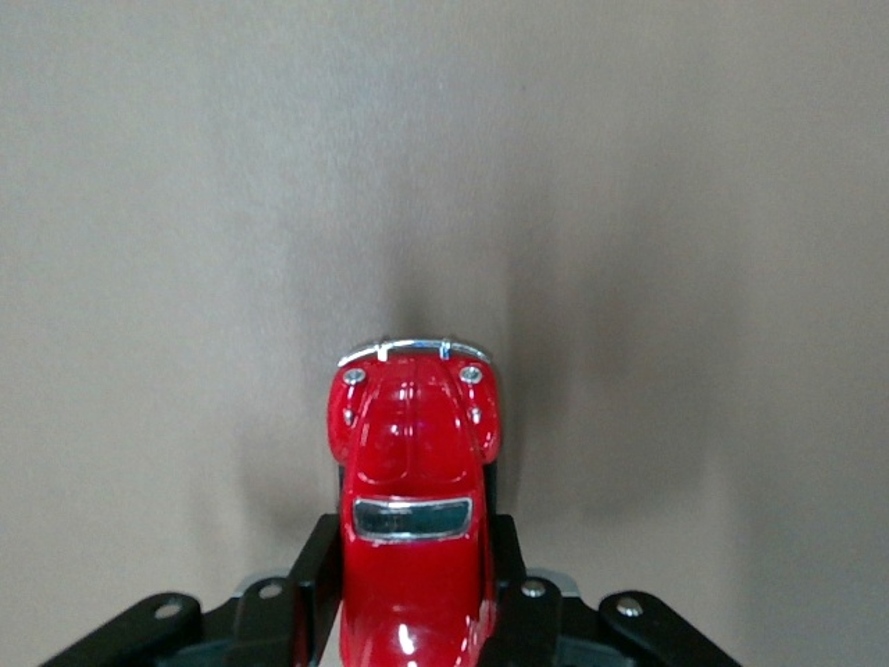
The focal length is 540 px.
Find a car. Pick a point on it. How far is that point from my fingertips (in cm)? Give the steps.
Where the fingertips would meet: at (415, 543), depth ≈ 16.4 cm
Car: at (411, 406), depth ≈ 12.9 cm
Ahead = object depth − fingertip depth = 12.9 − 16.4 = -3.5 cm
Right of the fingertips ≈ 0.1 cm
Down from the fingertips ≈ -4.6 cm
Distance = √(ahead² + right² + down²) = √((-3.5)² + 0.1² + (-4.6)²) = 5.8 cm
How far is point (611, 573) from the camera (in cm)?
16.4
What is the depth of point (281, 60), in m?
0.143
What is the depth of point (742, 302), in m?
0.155
